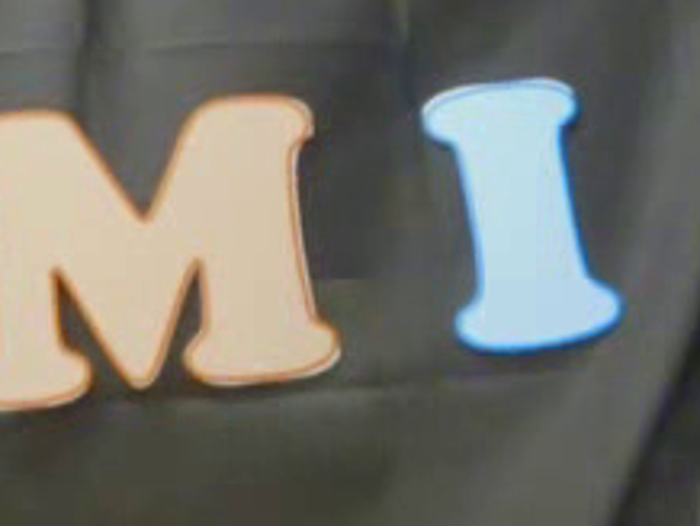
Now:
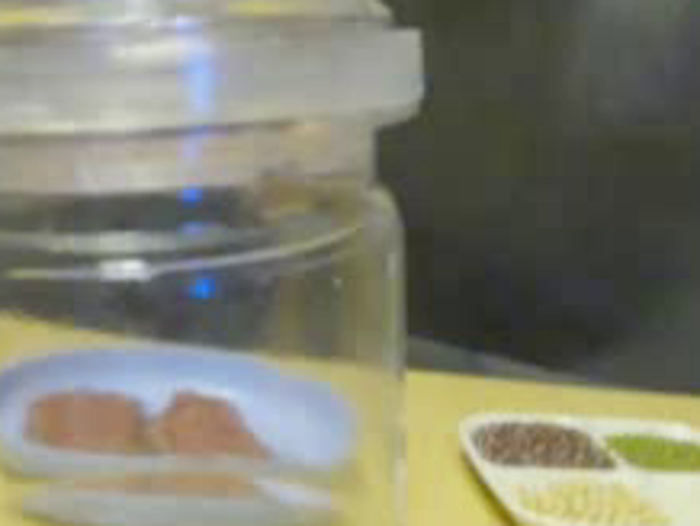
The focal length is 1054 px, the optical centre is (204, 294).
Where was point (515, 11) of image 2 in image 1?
[83, 451]
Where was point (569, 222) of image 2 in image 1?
out of view
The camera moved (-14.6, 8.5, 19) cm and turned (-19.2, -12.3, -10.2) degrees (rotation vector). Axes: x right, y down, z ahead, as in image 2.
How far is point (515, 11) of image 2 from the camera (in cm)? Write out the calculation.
Same point in image 1: (83, 451)
Lens distortion: too large to triangulate
Estimated depth ≈ 75.7 cm
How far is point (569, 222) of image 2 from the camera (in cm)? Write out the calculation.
Same point in image 1: out of view, so can't triangulate
Estimated depth ≈ 77.5 cm
